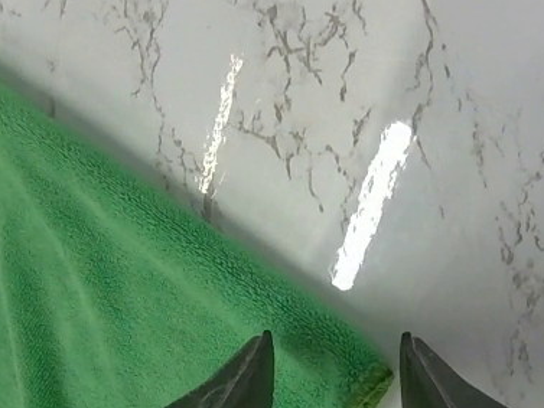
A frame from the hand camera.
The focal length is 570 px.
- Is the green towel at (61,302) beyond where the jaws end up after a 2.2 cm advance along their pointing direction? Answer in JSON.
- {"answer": true}
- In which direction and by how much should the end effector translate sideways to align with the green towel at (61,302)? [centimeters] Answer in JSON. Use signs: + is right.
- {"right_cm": -10}
